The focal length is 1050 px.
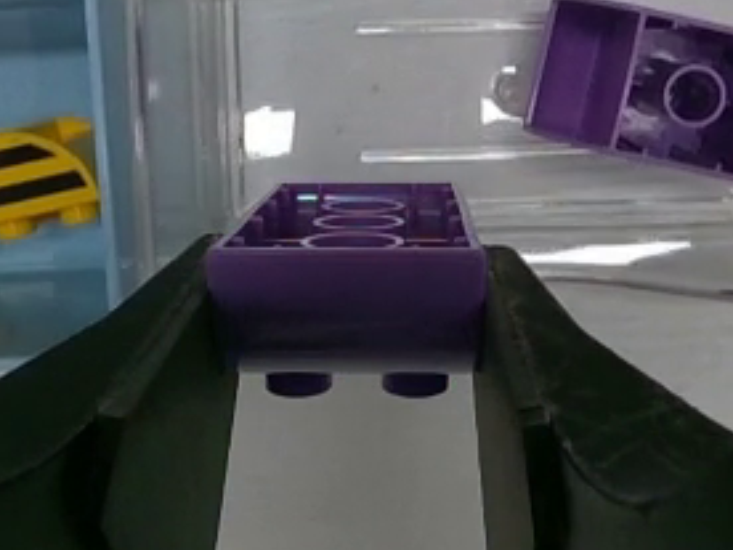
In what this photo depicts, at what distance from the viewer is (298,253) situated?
12.3cm

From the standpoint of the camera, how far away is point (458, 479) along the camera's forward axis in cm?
28.3

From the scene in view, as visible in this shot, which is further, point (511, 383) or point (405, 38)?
point (405, 38)

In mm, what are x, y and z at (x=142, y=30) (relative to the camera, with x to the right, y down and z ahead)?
(-43, -47, 198)

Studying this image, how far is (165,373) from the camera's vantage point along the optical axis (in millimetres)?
102

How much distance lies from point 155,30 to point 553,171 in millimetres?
106

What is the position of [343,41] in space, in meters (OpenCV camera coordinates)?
(-0.006, -0.058, 0.256)

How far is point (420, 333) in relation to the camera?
0.123m

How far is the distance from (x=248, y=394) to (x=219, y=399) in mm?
149

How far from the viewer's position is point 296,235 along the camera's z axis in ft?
0.467

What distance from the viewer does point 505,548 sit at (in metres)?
0.104

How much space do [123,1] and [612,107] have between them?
0.104m

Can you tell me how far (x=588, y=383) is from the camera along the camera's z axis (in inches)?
3.68

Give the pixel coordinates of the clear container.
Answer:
[362, 73]

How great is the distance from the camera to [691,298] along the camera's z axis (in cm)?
27.0

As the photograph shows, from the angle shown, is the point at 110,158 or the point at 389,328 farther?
the point at 110,158

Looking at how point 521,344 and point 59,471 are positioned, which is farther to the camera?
point 521,344
